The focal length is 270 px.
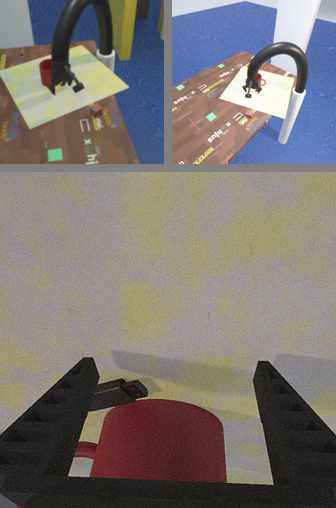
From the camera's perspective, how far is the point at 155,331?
12.3cm

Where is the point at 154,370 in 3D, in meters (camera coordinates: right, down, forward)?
(-0.007, 0.017, 0.146)

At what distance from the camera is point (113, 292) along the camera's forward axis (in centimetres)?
10.9

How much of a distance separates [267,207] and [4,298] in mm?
108

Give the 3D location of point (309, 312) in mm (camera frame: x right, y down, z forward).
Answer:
(59, -11, 108)

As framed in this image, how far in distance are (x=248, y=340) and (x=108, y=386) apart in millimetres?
82

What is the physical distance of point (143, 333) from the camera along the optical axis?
0.125 metres

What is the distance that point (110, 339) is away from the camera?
0.426 feet

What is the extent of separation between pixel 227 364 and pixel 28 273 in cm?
9.9

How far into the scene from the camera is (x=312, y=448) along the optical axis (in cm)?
9.8

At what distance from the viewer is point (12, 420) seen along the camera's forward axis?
0.206 metres

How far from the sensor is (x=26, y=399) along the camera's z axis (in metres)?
0.181

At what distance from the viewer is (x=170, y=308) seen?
0.368 feet

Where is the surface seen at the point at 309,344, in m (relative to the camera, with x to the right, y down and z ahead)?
(0.066, 0.002, 0.122)

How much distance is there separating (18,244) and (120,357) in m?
0.067

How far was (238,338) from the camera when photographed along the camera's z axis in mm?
122
